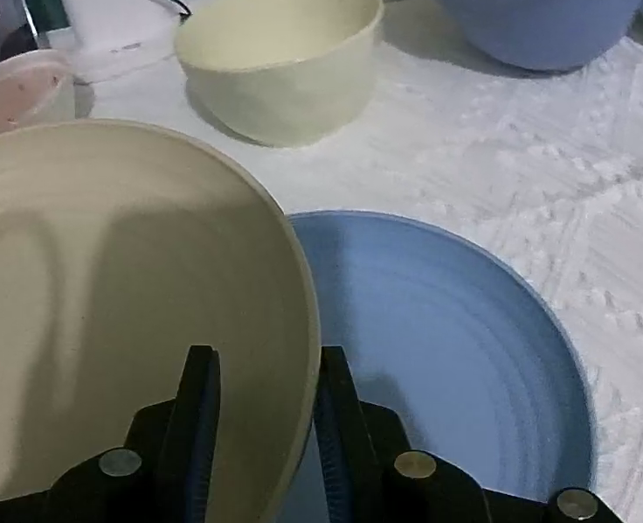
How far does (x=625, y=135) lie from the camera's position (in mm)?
260

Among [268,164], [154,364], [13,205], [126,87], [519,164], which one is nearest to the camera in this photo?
[154,364]

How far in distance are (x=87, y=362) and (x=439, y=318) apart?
4.83 inches

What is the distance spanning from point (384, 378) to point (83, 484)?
0.448ft

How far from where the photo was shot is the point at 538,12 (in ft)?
0.78

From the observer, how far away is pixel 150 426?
0.09 meters

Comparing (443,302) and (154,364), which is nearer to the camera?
(154,364)

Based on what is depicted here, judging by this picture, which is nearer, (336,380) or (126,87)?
(336,380)

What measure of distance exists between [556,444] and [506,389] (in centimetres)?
2.7

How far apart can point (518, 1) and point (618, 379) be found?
18.2 cm

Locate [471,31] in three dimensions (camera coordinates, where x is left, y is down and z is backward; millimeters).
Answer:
(-91, -133, -289)

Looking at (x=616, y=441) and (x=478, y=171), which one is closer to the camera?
(x=616, y=441)

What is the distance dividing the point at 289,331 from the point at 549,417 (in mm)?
93

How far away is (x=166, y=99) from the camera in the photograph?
358 mm

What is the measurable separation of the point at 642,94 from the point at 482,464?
0.25 meters

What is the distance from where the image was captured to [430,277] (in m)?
0.20

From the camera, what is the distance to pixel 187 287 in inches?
6.35

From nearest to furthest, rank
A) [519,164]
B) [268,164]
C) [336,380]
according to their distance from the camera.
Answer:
[336,380] < [519,164] < [268,164]

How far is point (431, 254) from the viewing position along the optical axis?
20.2 centimetres

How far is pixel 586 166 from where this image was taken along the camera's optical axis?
251 millimetres

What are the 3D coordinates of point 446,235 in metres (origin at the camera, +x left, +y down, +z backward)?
(-0.047, -0.009, -0.199)

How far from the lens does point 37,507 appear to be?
0.07 meters

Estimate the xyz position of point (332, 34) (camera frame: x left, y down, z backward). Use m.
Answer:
(-0.009, -0.141, -0.315)
